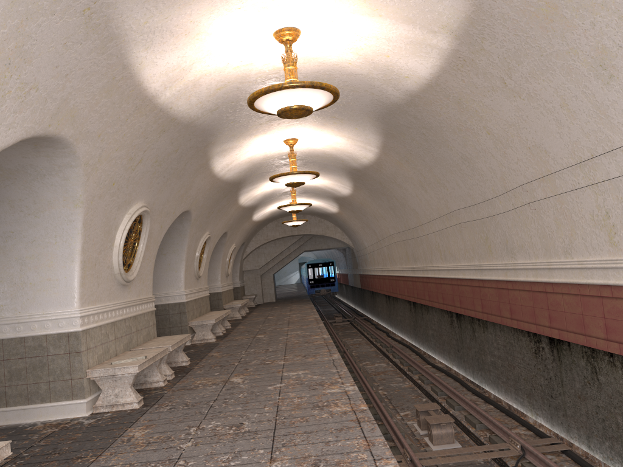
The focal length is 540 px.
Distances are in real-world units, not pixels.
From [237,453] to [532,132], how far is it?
431 centimetres

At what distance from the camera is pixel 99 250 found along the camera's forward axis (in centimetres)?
688

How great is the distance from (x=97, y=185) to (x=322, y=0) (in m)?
3.23

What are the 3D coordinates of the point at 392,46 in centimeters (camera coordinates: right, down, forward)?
(90, -209, 602)

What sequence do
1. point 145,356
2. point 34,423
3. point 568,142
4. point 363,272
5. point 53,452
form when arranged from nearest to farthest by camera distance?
1. point 53,452
2. point 568,142
3. point 34,423
4. point 145,356
5. point 363,272

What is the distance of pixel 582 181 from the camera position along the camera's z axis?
5.32m

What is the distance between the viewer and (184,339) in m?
8.93

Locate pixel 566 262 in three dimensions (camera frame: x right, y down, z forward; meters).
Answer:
(2.84, 0.33, 6.01)

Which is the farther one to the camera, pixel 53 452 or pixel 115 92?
pixel 115 92

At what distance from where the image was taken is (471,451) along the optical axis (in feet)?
21.1

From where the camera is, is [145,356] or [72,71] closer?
[72,71]

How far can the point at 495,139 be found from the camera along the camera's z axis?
653cm

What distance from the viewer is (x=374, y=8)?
5.29 metres

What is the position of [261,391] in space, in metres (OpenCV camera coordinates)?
(-0.60, 1.92, 6.56)

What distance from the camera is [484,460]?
263 inches

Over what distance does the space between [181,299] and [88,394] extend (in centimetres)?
597

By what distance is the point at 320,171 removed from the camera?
1403cm

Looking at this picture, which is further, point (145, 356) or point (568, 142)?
point (145, 356)

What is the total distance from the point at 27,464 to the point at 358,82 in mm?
5744

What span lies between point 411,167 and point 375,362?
6.09 meters

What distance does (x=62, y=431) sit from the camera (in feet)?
18.4

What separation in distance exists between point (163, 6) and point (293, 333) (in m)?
8.85

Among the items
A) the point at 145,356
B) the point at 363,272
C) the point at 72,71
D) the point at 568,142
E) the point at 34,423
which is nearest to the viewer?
the point at 72,71
